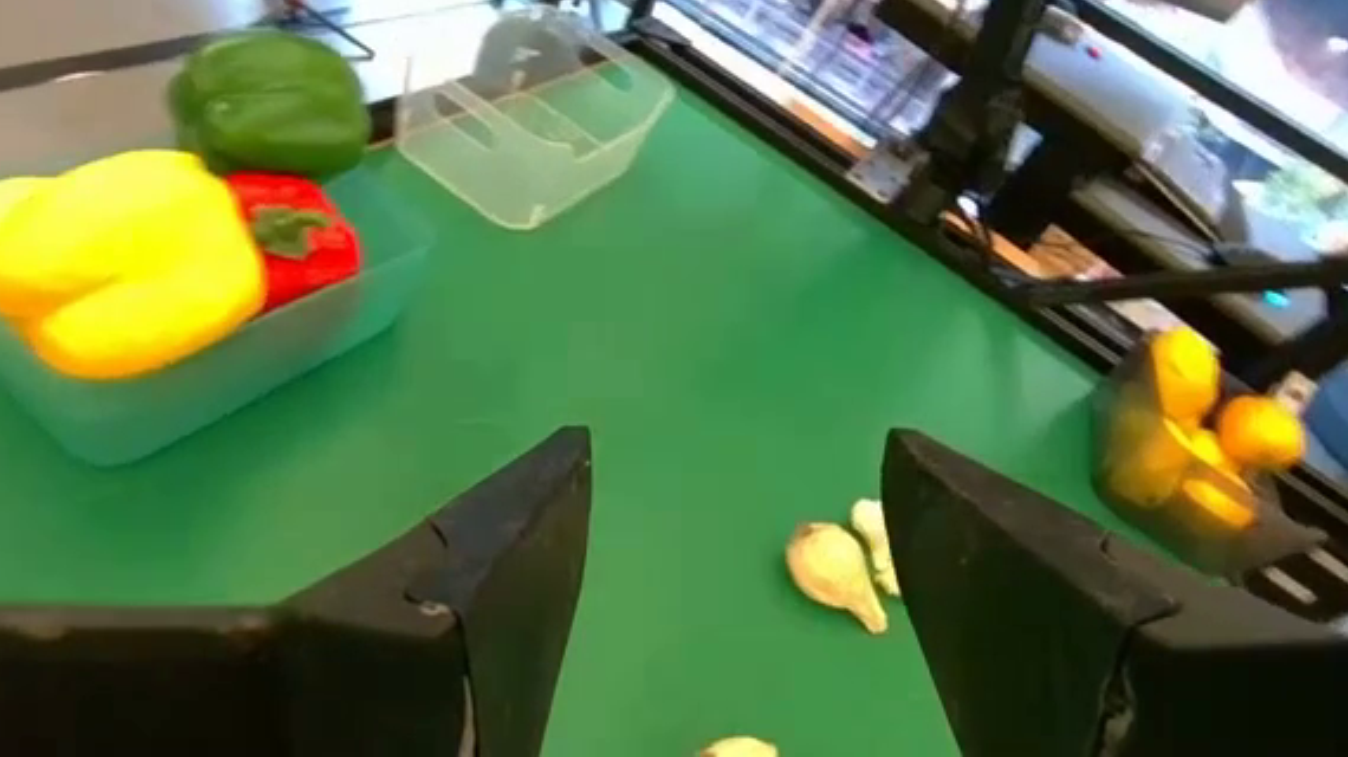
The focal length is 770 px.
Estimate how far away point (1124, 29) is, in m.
2.901
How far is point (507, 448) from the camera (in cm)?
41.5
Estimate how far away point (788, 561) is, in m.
0.426
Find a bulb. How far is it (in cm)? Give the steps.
Pixel: (824, 554)
Edge pixels: (826, 603), (858, 546)
Size in the image = √((858 − 826)² + (603 − 546)²) = 65 px
True size ≈ 3.6 cm
Distance from the camera = focal length × true size ÷ size in the image = 770 × 3.6 ÷ 65 = 42.6 cm
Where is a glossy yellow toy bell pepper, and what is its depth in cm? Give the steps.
Pixel: (105, 251)
Edge pixels: (83, 167), (129, 375)
Size in the image = √((129 − 83)² + (375 − 167)²) = 213 px
True size ≈ 7.0 cm
Distance from the camera = focal length × true size ÷ size in the image = 770 × 7.0 ÷ 213 = 25.3 cm
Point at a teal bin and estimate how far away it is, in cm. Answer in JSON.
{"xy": [114, 422], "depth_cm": 29.9}
